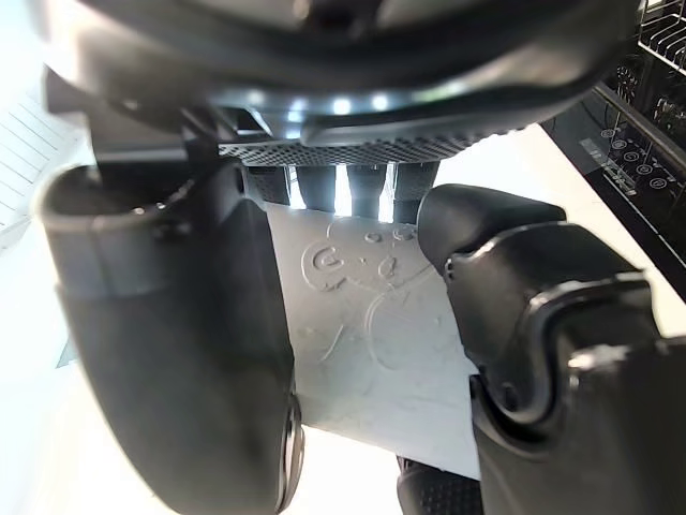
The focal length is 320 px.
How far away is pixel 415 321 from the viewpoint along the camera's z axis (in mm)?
88

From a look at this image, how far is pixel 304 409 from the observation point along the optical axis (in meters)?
0.085

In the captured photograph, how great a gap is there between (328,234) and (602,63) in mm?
76

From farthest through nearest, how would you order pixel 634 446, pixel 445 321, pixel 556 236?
pixel 445 321 → pixel 556 236 → pixel 634 446

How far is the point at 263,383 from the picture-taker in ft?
0.208

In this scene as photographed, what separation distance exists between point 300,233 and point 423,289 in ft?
0.143

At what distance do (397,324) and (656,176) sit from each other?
18.32 inches

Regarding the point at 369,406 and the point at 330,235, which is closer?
the point at 369,406

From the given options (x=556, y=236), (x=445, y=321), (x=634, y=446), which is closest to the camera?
(x=634, y=446)

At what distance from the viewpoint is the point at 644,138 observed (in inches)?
15.73

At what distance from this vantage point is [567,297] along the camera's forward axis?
2.17 inches

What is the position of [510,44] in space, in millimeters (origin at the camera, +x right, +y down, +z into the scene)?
(22, -29, 44)

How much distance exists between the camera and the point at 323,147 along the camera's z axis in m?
0.072

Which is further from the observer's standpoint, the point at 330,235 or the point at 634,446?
the point at 330,235

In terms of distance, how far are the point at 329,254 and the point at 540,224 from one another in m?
0.057

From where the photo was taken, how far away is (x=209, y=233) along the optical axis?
0.163 ft

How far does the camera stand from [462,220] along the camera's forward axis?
8.2cm

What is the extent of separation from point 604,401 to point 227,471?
6.5 centimetres

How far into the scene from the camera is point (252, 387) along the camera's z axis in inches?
2.40

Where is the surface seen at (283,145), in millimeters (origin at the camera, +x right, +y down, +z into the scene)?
(-14, -25, 70)

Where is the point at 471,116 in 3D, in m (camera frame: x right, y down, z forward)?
(0.021, -0.024, 0.055)

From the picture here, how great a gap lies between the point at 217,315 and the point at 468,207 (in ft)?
0.211

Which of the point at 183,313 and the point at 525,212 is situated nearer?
the point at 183,313
